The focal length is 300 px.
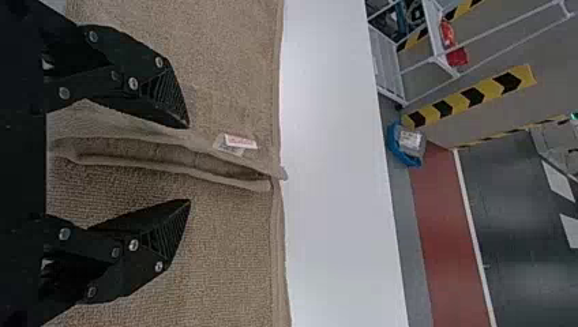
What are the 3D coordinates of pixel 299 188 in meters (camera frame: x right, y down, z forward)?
(0.006, 0.027, 0.299)

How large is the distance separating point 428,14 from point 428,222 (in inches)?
53.11

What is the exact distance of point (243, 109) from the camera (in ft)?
0.884

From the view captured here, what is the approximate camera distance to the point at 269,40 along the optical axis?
12.60 inches

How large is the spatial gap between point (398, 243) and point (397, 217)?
15.6cm

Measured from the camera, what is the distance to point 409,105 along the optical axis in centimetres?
215.1

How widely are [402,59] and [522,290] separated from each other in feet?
8.353

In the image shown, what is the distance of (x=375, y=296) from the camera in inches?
12.64

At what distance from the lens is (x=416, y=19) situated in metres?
2.296

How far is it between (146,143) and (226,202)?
73mm

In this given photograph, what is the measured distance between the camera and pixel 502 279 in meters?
2.616

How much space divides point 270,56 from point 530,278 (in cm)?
402.5

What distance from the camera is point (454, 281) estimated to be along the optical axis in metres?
2.047

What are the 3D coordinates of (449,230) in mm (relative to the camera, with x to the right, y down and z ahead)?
(1165, 515, 2202)

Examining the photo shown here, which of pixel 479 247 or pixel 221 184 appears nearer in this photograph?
pixel 221 184

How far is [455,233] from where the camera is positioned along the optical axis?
2266 millimetres

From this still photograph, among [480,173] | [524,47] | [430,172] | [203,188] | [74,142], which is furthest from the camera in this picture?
[480,173]

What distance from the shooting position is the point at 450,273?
204.3 cm

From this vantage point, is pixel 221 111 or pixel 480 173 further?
pixel 480 173

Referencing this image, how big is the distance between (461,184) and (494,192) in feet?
2.808

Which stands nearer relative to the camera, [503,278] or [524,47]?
[524,47]

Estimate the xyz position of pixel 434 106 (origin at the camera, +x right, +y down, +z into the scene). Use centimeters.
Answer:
(96.0, -37.8, 201.0)

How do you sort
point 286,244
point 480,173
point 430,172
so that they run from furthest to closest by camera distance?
point 480,173 → point 430,172 → point 286,244
